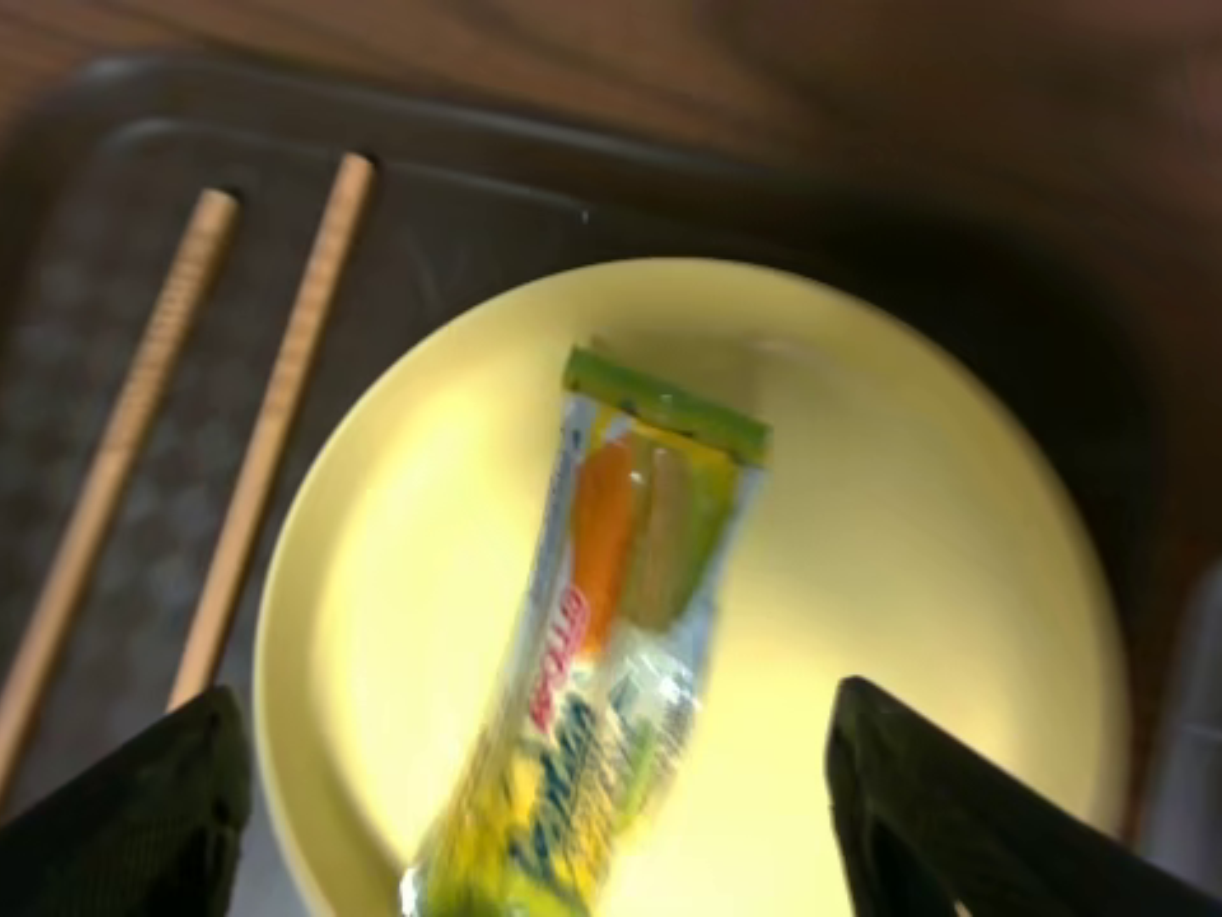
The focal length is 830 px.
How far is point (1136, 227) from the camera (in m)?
0.207
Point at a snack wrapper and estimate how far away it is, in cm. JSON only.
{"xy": [663, 454], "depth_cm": 18.9}
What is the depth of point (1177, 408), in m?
0.199
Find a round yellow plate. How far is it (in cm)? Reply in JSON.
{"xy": [912, 582], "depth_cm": 19.2}
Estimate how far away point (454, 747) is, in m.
0.193
